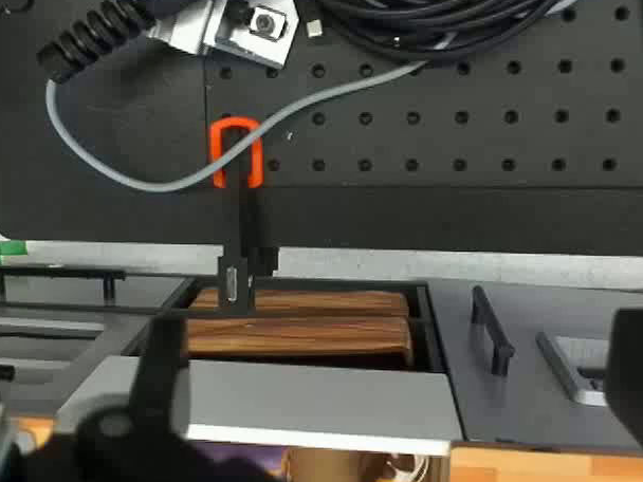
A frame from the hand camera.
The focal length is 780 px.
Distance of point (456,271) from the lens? 45.2 inches
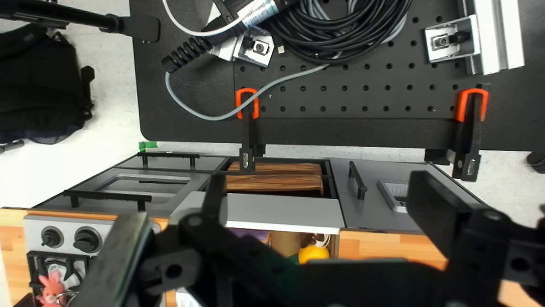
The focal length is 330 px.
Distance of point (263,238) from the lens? 26.8 inches
